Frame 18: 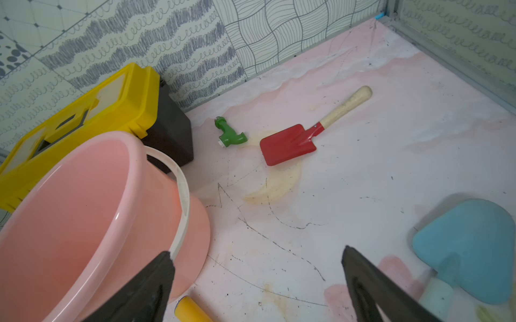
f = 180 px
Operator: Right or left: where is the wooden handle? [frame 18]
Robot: right
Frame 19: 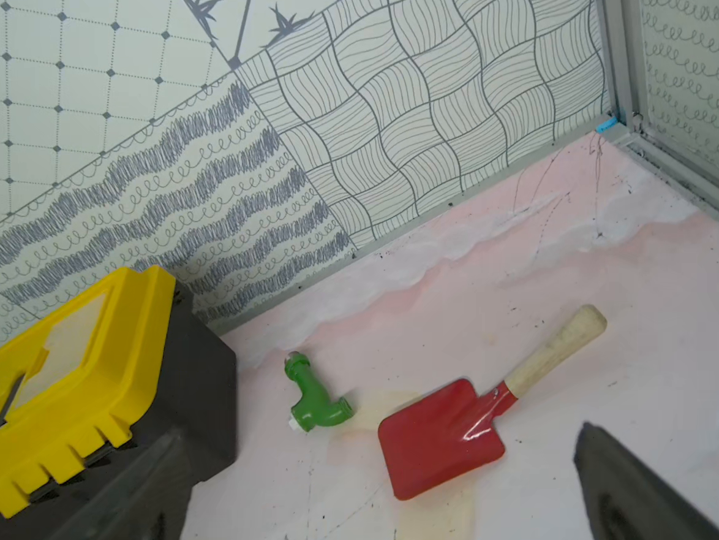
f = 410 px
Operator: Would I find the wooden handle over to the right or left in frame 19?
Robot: right
